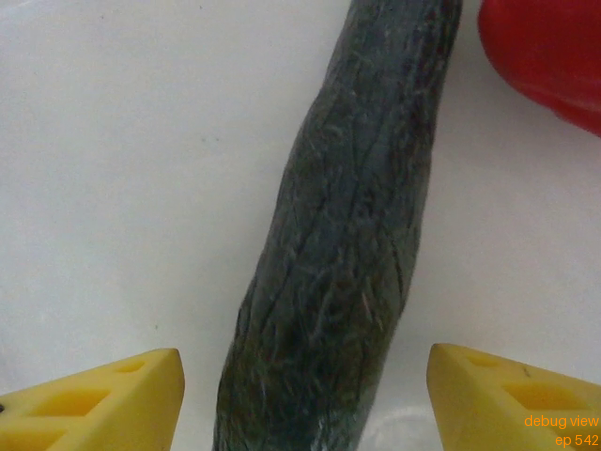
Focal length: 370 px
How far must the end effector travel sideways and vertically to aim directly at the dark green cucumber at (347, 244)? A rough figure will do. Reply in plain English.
You'd go 7mm right and 40mm up.
